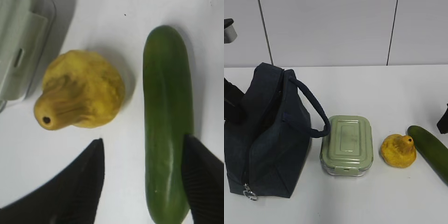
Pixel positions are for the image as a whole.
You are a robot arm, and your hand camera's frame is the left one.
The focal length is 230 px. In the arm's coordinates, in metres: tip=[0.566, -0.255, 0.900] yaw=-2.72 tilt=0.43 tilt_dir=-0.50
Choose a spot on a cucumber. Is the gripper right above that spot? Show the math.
Cucumber: pixel (167, 121)
Where the gripper would land: (163, 128)
Offset right in the image ≈ 0.002 m
Offset up in the image ≈ 0.005 m
Image right, in the arm's axes = (cos(yaw), sin(yaw)) = (cos(-2.72), sin(-2.72)) = (-0.912, -0.409)
Image up, in the arm's axes = (-sin(yaw), cos(yaw)) = (0.409, -0.912)
Move = offset right × image right + offset up × image up = 0.002 × (-0.912, -0.409) + 0.005 × (0.409, -0.912) = (0.000, -0.005) m
New position = tip + move = (0.566, -0.255) + (0.000, -0.005) = (0.566, -0.260) m
Length of the move = √(0.000² + (-0.005)²) = 0.005 m
Lined up (within 0.02 m)? 0.005 < 0.02, so yes
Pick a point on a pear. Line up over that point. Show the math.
Pear: pixel (81, 90)
Where the gripper would land: (163, 128)
Offset right in the image ≈ -0.061 m
Offset up in the image ≈ 0.031 m
Image right, in the arm's axes = (cos(yaw), sin(yaw)) = (cos(-2.72), sin(-2.72)) = (-0.912, -0.409)
Image up, in the arm's axes = (-sin(yaw), cos(yaw)) = (0.409, -0.912)
Move = offset right × image right + offset up × image up = -0.061 × (-0.912, -0.409) + 0.031 × (0.409, -0.912) = (0.068, -0.003) m
New position = tip + move = (0.566, -0.255) + (0.068, -0.003) = (0.634, -0.258) m
Length of the move = √(0.068² + (-0.003)²) = 0.068 m
Lined up before the move (within 0.02 m)? 0.068 ≥ 0.02, so no
